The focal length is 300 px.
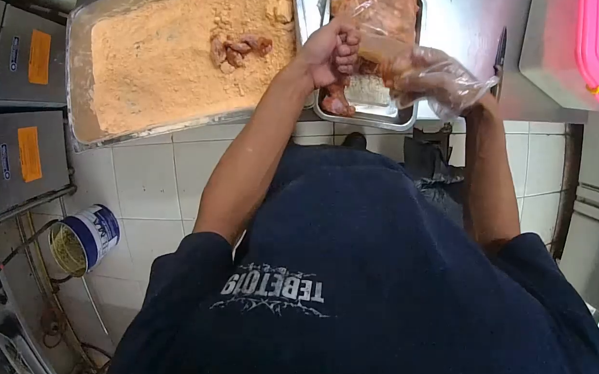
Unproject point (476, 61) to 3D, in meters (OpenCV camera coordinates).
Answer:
(0.405, -0.288, 0.556)

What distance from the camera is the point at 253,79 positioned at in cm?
55.1

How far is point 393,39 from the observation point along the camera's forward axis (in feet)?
1.581

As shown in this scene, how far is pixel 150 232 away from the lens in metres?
1.441

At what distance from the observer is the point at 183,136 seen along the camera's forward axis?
136.2 cm

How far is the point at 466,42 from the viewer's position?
1.808 feet

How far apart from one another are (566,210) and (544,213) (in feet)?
0.566

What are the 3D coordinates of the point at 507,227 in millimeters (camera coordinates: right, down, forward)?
(283, 62, 335)

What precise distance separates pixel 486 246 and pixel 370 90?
1.311 ft

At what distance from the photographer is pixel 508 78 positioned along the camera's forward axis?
547mm

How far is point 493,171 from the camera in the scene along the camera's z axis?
0.328 meters

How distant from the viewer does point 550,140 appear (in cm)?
139.7

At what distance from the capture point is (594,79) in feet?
1.062

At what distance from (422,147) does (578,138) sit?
1.178m

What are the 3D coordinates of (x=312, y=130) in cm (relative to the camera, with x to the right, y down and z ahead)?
(6.0, -25.6, 134.7)

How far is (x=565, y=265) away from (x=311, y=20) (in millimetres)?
2159

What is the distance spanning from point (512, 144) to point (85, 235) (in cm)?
232.0

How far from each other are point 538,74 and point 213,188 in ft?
2.430
